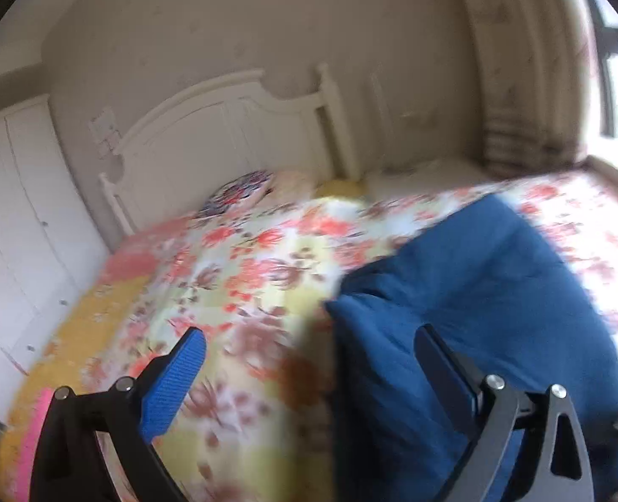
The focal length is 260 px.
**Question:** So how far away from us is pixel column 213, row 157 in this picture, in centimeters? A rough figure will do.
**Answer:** 120 cm

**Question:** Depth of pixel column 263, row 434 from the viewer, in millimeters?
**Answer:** 197 mm

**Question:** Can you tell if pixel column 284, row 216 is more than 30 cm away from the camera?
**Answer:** Yep

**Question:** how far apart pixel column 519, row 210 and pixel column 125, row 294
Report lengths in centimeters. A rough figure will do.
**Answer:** 136 cm

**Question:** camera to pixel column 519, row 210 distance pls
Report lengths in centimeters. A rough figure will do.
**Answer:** 38 cm

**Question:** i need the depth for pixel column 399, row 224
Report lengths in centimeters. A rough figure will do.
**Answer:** 46 cm

